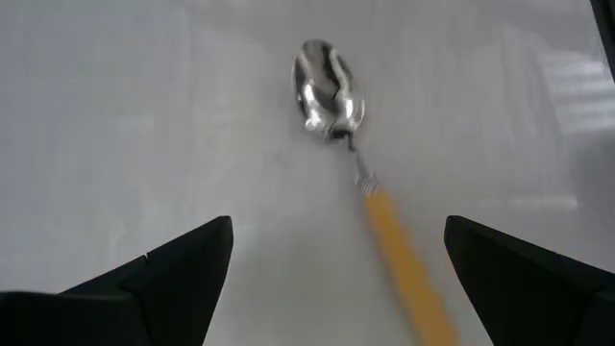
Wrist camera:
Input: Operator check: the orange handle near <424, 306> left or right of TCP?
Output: right
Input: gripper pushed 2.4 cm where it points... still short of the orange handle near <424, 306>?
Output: yes
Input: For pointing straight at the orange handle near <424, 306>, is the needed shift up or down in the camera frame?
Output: down
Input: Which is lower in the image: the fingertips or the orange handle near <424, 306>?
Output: the orange handle near <424, 306>
